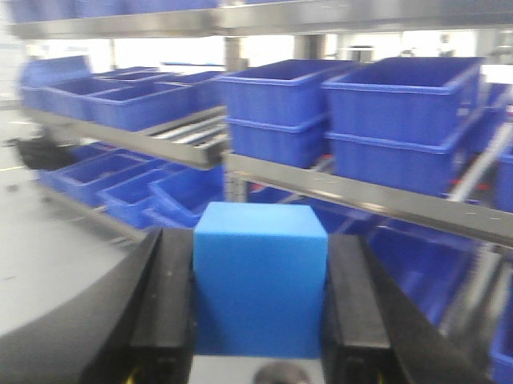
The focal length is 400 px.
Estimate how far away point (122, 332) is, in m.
0.07
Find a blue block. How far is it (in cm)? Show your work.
Location: (260, 280)
Endpoints: (256, 356), (262, 204)
Size in the image = √((262 − 256)² + (356 − 204)²) = 152 px
Physical size ≈ 4.1 cm
Depth = focal length × physical size ÷ size in the image = 400 × 4.1 ÷ 152 = 10.8 cm
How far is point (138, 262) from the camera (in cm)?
9.5
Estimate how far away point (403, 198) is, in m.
1.17
